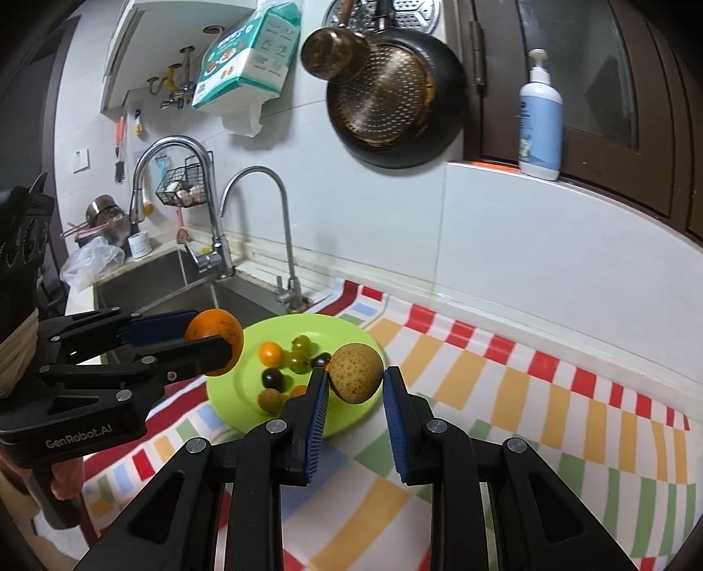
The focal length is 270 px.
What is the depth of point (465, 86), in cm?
24.0
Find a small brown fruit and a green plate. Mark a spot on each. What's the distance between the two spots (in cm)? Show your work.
Small brown fruit: at (356, 372), depth ≈ 11.2 cm
Green plate: at (229, 395), depth ≈ 27.4 cm
Difference across the image ≈ 16.5 cm
Depth difference = 27.4 - 11.2 = 16.2 cm
Total distance = √(difference across the image² + depth difference²) = √(16.5² + 16.2²) = 23.1 cm
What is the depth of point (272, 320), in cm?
39.6
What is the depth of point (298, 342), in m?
0.34
